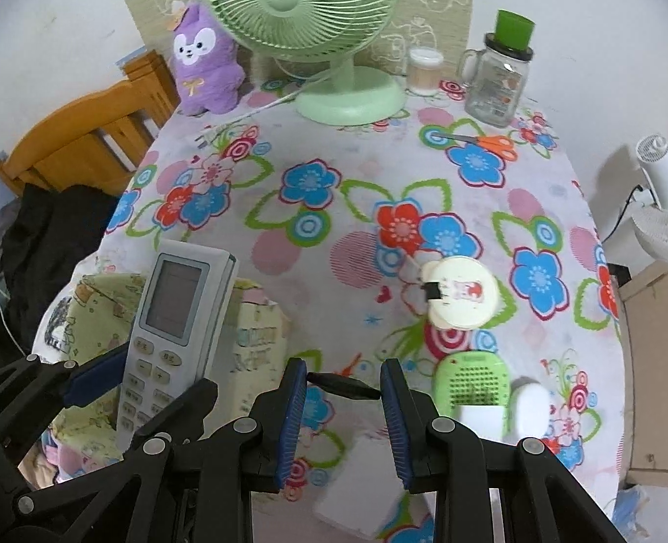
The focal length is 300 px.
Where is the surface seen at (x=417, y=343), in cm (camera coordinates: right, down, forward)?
(7.4, 6.4, 25.7)

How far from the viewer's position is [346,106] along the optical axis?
15.26 inches

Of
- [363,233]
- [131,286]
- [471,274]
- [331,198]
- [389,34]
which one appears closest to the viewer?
[131,286]

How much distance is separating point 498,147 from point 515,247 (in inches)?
6.59

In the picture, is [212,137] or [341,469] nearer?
[341,469]

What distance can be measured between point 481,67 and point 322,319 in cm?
39.8

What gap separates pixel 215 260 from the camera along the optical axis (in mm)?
132

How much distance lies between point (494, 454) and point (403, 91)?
19.27 inches

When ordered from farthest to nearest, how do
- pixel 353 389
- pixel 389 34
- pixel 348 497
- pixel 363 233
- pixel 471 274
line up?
pixel 389 34, pixel 363 233, pixel 471 274, pixel 348 497, pixel 353 389

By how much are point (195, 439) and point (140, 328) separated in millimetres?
63

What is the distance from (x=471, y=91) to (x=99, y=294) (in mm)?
535

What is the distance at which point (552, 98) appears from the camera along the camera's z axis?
0.41 meters

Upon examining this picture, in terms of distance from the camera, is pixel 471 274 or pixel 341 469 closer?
pixel 341 469

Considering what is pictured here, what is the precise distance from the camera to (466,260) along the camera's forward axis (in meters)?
0.28

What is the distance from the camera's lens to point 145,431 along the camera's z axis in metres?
0.08

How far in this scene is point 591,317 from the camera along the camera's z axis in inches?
9.53

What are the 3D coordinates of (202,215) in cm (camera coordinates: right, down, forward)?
(-16.3, -7.2, 34.8)

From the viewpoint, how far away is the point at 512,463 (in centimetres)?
5.8

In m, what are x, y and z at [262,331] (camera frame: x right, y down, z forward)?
(-0.049, 0.040, 0.200)

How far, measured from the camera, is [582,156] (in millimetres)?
505

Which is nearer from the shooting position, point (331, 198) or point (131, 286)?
point (131, 286)

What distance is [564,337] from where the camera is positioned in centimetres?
23.8

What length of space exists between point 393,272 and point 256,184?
7.97 inches
